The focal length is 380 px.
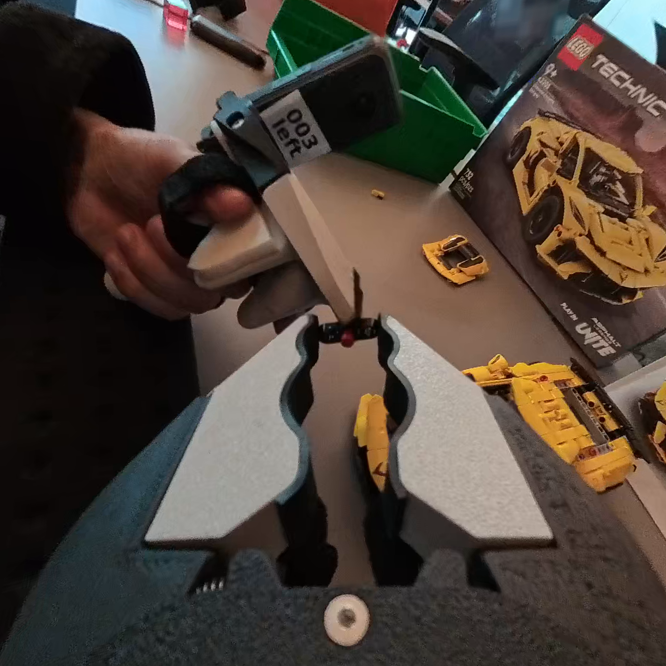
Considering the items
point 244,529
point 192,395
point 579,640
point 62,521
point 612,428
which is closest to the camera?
point 579,640

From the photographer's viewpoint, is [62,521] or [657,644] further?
[62,521]

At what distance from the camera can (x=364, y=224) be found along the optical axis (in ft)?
1.532

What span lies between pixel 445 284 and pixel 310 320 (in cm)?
37.1

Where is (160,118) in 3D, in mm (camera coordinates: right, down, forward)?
(-174, -217, 416)

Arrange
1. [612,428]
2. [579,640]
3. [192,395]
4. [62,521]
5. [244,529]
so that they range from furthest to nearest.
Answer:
1. [612,428]
2. [192,395]
3. [62,521]
4. [244,529]
5. [579,640]

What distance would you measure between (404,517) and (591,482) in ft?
0.936

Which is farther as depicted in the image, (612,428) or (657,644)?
(612,428)

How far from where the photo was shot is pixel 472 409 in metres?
0.087

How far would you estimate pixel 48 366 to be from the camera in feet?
0.653

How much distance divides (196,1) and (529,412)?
2.488 ft

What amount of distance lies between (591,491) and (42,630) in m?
0.090

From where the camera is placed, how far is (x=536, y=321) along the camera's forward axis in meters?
0.510

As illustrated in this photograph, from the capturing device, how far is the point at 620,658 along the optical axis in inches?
1.73

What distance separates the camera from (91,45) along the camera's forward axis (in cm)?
21.0

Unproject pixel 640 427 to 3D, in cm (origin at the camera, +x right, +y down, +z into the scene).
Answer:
(32.6, 10.1, 37.3)

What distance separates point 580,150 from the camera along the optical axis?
1.648 ft

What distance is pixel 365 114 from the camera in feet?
0.762

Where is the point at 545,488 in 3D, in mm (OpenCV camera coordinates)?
(40, 30, 67)

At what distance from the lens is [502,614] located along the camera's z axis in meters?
0.046

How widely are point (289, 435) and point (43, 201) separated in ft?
0.730

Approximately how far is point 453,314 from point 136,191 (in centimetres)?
33.2

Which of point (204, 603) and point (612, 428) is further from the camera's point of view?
point (612, 428)
